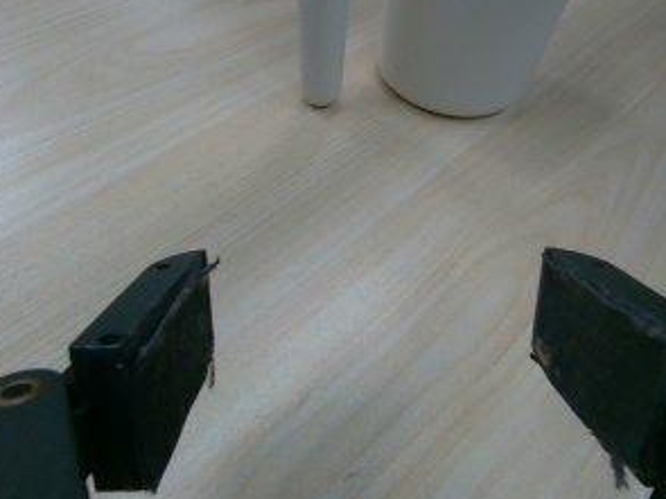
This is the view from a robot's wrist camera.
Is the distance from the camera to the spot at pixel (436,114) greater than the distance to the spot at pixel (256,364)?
yes
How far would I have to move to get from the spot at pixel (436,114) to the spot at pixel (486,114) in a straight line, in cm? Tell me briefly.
The distance is about 2.2 cm.
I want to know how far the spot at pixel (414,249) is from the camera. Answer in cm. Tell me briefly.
About 17.2 cm.
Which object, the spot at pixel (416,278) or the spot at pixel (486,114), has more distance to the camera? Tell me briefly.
It's the spot at pixel (486,114).
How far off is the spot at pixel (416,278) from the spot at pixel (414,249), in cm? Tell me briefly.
About 1.2 cm.
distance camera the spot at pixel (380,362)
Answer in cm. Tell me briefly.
I'd say 14.6 cm.
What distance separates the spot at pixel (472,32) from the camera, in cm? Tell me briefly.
Looks like 18.5 cm.
